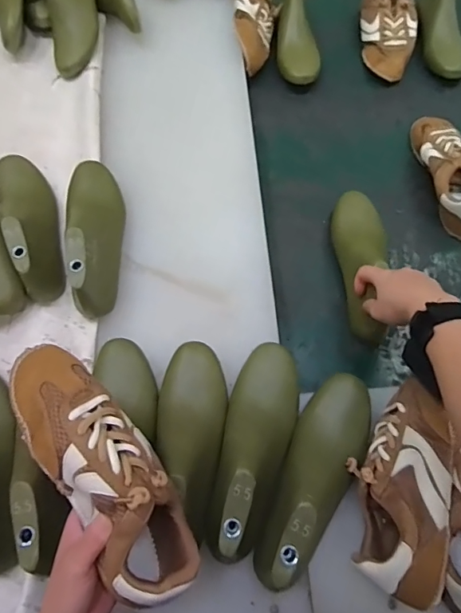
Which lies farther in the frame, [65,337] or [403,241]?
[403,241]

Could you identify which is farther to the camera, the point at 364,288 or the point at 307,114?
the point at 307,114

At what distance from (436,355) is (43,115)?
0.686 metres

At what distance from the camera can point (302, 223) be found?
0.682 metres

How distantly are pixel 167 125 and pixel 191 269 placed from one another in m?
0.252

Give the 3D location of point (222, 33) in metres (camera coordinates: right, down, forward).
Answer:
(-0.013, -0.465, 0.770)

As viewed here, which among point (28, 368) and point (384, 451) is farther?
point (384, 451)

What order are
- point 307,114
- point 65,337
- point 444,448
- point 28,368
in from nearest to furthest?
point 28,368 < point 444,448 < point 65,337 < point 307,114

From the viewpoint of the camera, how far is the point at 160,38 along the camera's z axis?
77.0 cm

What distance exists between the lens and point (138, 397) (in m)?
0.508

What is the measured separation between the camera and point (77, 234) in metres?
0.526

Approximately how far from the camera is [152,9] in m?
0.794

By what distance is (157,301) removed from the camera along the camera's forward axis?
23.07 inches

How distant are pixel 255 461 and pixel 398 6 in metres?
0.821

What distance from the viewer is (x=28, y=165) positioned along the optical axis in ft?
2.152

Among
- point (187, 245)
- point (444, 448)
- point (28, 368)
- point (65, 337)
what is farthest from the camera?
point (187, 245)

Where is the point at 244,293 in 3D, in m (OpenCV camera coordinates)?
(0.018, -0.017, 0.592)

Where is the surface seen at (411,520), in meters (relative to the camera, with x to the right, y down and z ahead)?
(0.167, 0.198, 0.415)

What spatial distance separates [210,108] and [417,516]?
0.631 metres

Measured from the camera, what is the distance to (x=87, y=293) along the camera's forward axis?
1.709 ft

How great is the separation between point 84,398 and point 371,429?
0.310m

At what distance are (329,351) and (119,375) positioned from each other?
10.82 inches

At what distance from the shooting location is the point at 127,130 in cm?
69.1
